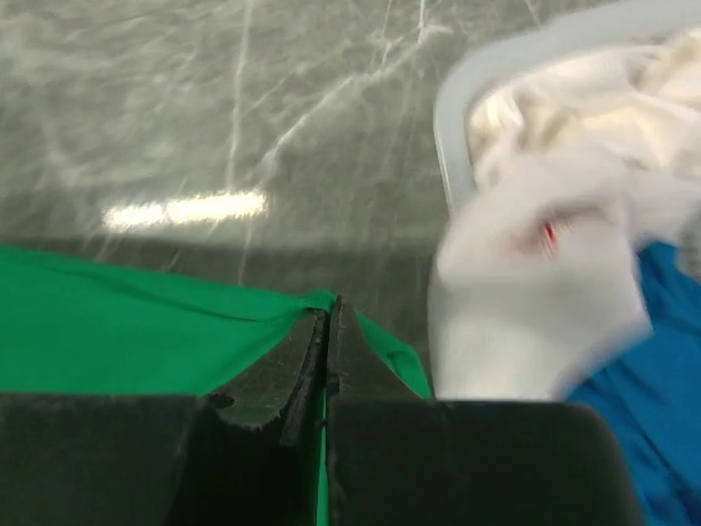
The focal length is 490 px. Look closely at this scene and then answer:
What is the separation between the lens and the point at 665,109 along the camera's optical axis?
226mm

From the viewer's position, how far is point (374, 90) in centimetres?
33.0

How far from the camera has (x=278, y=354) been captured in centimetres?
10.0

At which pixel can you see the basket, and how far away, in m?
[500, 61], 0.225 m

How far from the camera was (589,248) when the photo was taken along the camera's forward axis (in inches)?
7.49

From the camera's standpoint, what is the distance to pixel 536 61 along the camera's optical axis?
0.743ft

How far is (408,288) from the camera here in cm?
34.2

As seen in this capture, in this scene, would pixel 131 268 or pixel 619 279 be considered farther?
pixel 131 268

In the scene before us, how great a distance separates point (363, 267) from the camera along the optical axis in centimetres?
34.2

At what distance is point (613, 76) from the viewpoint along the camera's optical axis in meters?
0.23

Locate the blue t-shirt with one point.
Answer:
(675, 392)

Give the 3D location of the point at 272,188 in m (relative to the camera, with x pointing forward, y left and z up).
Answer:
(0.339, 0.054, 0.051)

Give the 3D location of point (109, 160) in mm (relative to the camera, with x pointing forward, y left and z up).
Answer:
(342, 170, 73)

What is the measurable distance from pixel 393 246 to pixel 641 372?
0.16 meters

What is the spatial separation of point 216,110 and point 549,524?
0.35 m

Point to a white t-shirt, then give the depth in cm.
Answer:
[588,92], 23.1 cm

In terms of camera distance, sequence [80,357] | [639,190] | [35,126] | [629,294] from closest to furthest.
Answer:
[629,294] → [639,190] → [80,357] → [35,126]

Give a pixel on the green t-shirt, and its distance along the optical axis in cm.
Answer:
(89, 317), 31.1 cm

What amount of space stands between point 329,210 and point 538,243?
6.61 inches

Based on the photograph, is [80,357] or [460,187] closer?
[460,187]

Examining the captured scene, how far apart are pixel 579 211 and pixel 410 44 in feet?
0.60
